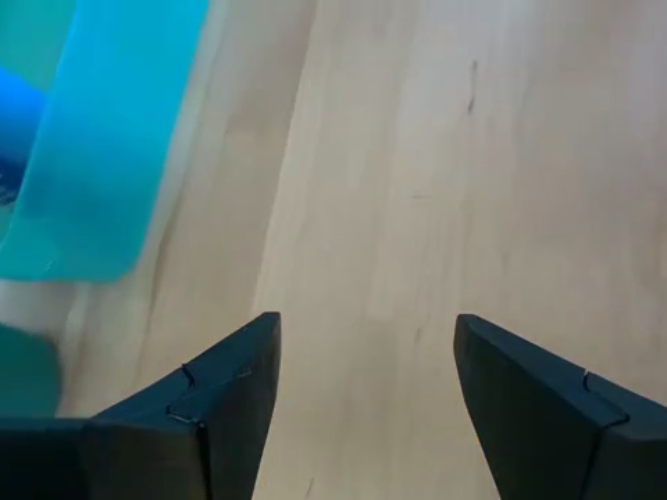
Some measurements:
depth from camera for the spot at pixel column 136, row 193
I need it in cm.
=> around 19.3 centimetres
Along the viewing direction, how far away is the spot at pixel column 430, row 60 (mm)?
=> around 184 millimetres
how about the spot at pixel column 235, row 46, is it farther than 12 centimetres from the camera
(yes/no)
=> yes
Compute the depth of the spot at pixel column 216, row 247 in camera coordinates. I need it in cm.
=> around 19.3 centimetres
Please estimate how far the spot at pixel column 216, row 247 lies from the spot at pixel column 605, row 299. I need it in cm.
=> around 14.8 centimetres
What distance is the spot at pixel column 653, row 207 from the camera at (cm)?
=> around 14.9 centimetres
